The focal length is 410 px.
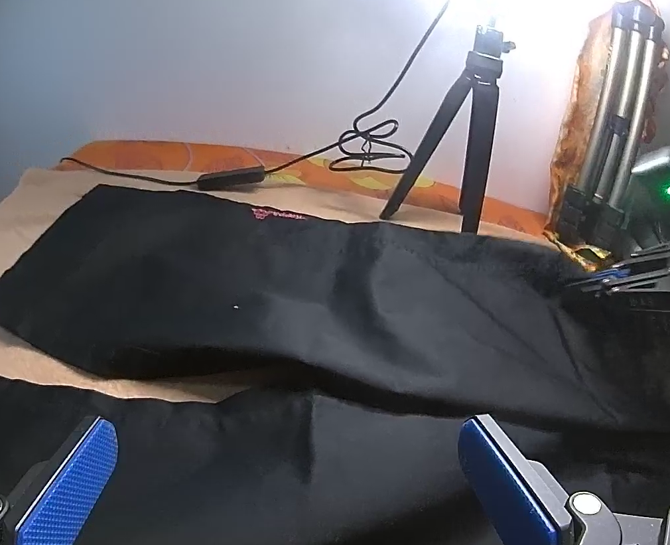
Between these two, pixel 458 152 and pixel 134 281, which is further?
pixel 458 152

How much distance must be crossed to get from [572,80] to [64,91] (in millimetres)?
647

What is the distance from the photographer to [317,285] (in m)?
0.298

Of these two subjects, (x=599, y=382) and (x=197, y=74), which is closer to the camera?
(x=599, y=382)

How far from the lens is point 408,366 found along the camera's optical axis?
231mm

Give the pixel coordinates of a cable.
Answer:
(363, 144)

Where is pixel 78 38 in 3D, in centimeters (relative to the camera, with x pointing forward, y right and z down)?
(39.7, -32.5, -32.0)

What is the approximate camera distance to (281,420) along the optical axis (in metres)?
0.197

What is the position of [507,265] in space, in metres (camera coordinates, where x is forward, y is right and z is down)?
(0.361, 0.162, -0.008)

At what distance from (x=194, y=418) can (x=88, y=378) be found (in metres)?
0.077

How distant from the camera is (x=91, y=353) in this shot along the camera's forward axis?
0.220 m

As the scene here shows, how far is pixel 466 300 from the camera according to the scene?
1.009ft

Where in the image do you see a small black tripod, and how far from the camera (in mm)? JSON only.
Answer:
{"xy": [481, 135], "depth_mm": 318}

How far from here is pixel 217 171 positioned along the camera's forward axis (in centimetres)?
39.7

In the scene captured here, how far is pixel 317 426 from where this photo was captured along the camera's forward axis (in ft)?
0.627

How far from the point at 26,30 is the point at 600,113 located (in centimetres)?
73.4

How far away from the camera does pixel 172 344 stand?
22.0cm

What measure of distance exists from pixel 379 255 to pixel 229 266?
0.119m

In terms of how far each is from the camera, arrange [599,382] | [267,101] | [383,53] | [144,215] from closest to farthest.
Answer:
[599,382], [144,215], [383,53], [267,101]
